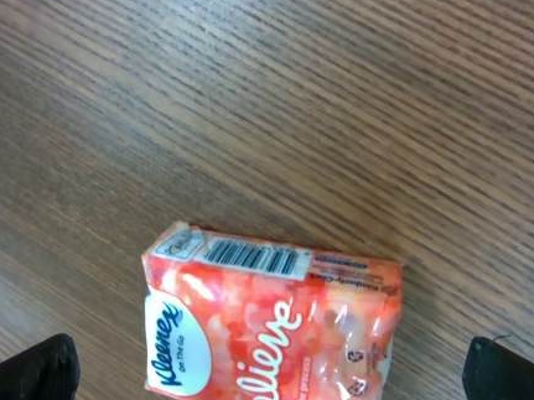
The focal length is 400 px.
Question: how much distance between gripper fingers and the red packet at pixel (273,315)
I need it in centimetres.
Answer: 1.3

